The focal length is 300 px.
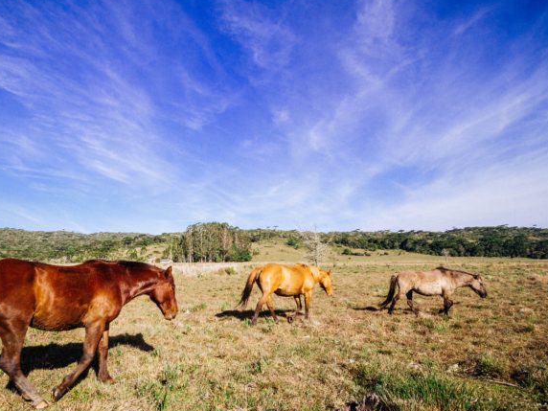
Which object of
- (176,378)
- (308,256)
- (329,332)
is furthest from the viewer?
(308,256)

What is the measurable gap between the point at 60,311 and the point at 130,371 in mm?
2125

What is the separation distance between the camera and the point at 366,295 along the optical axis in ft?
63.0

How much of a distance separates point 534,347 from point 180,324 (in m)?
10.2

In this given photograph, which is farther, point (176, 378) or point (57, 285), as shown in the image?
point (176, 378)

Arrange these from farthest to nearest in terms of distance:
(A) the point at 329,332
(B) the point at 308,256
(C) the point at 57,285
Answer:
1. (B) the point at 308,256
2. (A) the point at 329,332
3. (C) the point at 57,285

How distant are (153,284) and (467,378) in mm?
6681

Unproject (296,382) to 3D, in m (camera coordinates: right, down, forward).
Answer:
(0.34, 3.34, 5.78)

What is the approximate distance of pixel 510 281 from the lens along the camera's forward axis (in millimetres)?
26721

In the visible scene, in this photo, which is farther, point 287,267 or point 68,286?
point 287,267

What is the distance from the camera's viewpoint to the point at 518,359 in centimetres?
804

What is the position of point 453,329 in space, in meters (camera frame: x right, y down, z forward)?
(5.89, 4.24, 11.38)

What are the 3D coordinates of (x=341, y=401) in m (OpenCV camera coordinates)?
(1.01, 3.19, 5.10)

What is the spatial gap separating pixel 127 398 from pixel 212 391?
1456 millimetres

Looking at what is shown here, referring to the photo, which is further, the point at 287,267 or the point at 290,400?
the point at 287,267

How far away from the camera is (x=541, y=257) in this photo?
293ft

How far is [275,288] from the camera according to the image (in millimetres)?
11104

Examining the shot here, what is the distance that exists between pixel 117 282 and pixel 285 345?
4.76m

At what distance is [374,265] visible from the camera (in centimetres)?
5056

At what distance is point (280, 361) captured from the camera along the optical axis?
698cm

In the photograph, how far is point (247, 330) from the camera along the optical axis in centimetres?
982

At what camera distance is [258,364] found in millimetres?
6673

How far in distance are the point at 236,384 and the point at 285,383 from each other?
933 millimetres
